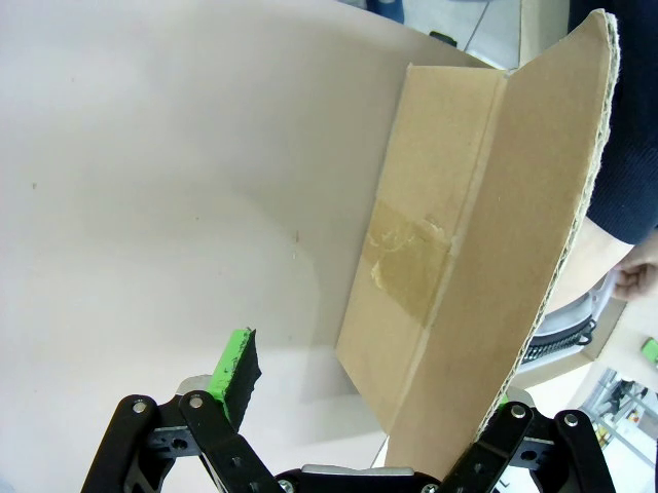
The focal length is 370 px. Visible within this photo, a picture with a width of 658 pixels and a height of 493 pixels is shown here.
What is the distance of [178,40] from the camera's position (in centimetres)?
18.8

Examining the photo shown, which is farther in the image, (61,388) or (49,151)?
(61,388)

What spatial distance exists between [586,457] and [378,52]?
0.258 meters

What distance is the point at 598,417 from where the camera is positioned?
4.381 ft

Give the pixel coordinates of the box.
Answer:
[463, 258]

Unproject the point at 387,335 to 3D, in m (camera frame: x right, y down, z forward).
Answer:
(0.038, 0.055, 0.239)

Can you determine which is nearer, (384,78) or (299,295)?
(384,78)

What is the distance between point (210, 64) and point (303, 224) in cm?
13.0

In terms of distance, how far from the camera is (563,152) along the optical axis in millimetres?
95

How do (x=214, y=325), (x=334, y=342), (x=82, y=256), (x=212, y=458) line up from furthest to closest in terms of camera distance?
1. (x=334, y=342)
2. (x=214, y=325)
3. (x=82, y=256)
4. (x=212, y=458)

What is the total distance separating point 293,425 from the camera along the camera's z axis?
0.355 metres

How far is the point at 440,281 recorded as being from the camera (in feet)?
0.614

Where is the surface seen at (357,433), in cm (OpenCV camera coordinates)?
(3.3, 21.4, 40.3)

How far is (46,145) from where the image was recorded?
7.06 inches

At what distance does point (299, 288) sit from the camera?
11.45 inches

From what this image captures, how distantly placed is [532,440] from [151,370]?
0.276 metres

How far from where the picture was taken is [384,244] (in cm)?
25.7

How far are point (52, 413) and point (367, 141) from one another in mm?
357
